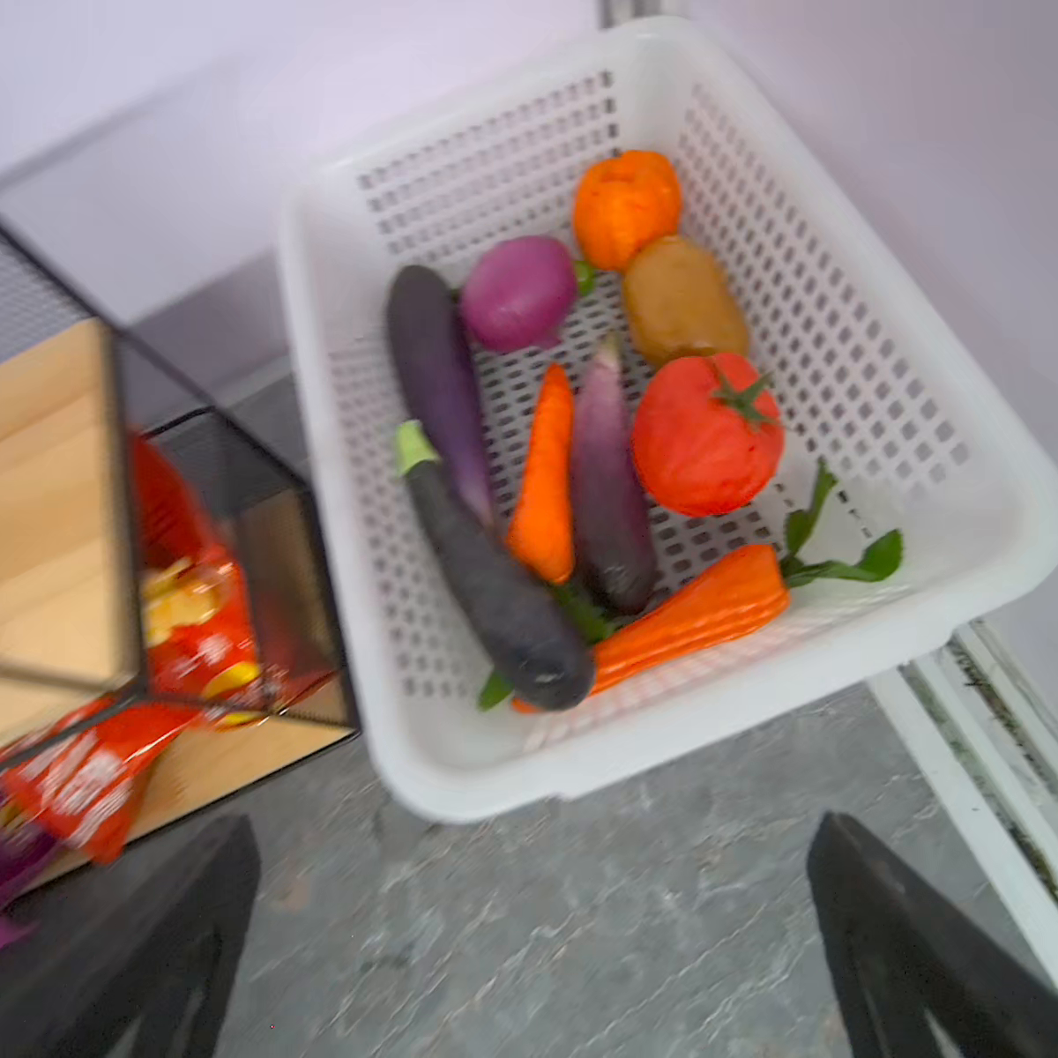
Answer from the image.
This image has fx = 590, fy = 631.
If the camera's axes are x forward, y right, z down, what are the coordinates of the carrot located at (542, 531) relative to the camera, in meters? (0.305, 0.006, 0.010)
